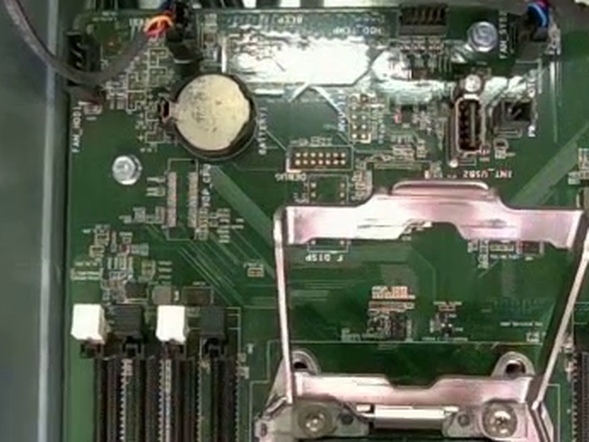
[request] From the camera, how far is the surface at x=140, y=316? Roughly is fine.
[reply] Depth: 16 cm.
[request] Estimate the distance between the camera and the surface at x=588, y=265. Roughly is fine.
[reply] It's roughly 17 cm from the lens.
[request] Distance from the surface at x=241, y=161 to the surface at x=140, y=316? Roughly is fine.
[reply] They're about 5 cm apart.
